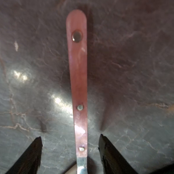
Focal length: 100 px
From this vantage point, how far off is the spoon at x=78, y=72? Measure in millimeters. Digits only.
66

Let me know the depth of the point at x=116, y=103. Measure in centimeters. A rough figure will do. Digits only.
9

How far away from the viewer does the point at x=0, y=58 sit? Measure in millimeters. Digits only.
60

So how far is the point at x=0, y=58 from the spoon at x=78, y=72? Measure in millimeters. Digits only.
57

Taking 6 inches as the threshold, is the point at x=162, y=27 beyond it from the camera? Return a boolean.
False

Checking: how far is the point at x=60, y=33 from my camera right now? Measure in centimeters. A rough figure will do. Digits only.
6

